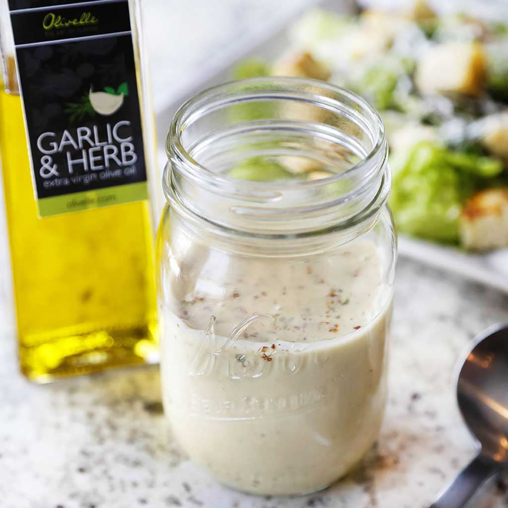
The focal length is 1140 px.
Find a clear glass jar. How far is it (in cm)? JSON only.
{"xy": [276, 282], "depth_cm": 34.5}
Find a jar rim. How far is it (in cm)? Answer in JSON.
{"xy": [263, 189], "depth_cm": 32.3}
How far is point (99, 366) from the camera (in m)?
0.44
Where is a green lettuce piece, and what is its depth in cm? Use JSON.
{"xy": [436, 189], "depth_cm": 55.9}
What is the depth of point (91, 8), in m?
0.36
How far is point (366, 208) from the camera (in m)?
0.34
